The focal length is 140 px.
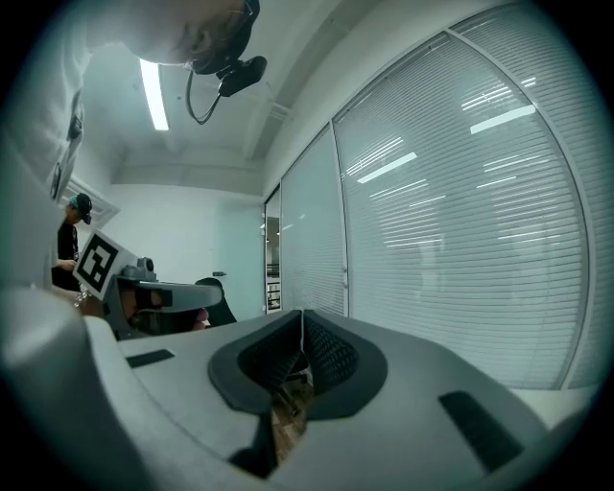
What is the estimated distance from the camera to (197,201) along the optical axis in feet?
6.88

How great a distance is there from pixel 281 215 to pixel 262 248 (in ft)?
3.32

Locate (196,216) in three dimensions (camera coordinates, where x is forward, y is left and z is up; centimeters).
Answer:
(206.3, 187.6, 41.1)

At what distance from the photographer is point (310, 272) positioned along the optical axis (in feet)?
3.97

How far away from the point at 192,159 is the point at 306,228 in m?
2.75

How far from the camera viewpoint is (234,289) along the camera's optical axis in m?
2.21

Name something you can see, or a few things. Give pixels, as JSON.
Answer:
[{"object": "cap", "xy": [83, 204]}]

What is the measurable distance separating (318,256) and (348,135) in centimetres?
93.3

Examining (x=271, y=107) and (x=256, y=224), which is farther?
(x=256, y=224)

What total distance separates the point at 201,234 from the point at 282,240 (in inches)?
58.32

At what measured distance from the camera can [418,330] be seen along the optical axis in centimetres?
48.1

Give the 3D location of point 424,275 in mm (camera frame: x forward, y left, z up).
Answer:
(500, -486, -146)

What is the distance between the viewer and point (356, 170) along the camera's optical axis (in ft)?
2.74

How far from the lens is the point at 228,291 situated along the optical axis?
2.16 metres

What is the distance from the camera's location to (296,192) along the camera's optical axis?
149.5cm

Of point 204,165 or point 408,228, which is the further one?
point 204,165

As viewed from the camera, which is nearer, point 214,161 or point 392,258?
point 392,258

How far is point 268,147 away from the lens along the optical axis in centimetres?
260.2
